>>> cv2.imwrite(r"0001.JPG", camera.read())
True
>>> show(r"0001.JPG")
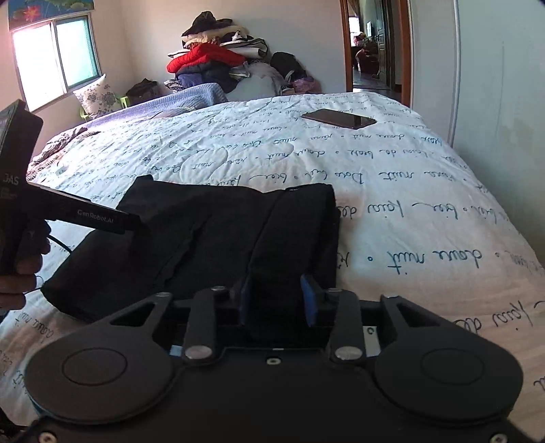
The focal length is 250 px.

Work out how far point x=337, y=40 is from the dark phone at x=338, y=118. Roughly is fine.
2.3 m
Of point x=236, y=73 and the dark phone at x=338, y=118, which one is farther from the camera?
point x=236, y=73
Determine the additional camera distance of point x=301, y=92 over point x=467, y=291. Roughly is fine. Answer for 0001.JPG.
2.0 m
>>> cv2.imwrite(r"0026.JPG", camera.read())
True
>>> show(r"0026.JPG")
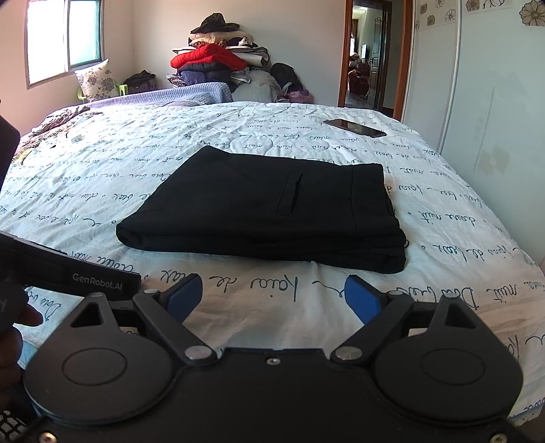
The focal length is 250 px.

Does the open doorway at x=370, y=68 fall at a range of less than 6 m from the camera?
yes
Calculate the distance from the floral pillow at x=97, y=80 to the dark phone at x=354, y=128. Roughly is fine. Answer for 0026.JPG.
2.7 m
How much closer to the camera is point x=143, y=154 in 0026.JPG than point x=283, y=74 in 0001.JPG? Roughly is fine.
1.7 m
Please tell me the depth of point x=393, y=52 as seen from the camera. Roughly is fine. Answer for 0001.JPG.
3.0 m
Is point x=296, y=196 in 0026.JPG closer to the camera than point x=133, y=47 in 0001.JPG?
yes
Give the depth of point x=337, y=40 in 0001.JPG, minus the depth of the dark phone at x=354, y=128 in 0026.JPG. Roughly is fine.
1.4 m
